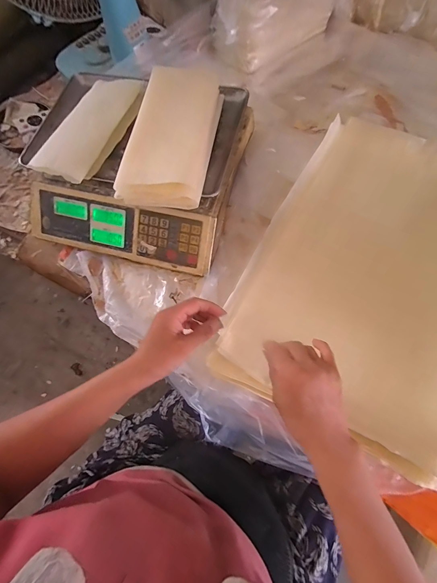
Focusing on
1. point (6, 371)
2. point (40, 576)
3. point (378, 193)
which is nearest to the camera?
point (40, 576)

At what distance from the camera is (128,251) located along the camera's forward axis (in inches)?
19.56

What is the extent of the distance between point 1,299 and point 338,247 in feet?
3.643

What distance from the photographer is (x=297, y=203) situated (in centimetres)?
50.5

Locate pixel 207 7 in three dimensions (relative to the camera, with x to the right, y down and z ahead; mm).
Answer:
(-25, -606, 627)

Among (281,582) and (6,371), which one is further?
(6,371)

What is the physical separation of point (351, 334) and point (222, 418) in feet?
0.795

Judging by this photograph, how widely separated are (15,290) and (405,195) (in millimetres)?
1180

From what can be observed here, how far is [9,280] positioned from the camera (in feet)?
3.429

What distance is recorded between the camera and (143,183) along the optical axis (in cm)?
39.4

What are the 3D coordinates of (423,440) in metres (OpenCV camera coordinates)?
(0.255, 0.185, 0.365)

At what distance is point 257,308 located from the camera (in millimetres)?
465

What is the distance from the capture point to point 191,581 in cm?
24.1

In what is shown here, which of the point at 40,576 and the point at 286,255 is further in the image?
the point at 286,255

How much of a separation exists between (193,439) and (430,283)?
0.440 metres

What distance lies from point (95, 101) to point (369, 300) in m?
0.568

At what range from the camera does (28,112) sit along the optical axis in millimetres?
649

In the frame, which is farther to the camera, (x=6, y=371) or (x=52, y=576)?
(x=6, y=371)

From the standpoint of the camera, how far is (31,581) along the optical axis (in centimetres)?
13.3

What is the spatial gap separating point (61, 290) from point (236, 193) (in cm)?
77.9

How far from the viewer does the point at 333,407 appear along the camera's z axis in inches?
11.76

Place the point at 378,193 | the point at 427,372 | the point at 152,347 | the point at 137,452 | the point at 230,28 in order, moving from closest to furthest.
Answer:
the point at 152,347 < the point at 427,372 < the point at 137,452 < the point at 378,193 < the point at 230,28

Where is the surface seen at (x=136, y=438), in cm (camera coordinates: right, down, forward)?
(-13.3, 23.8, 47.5)
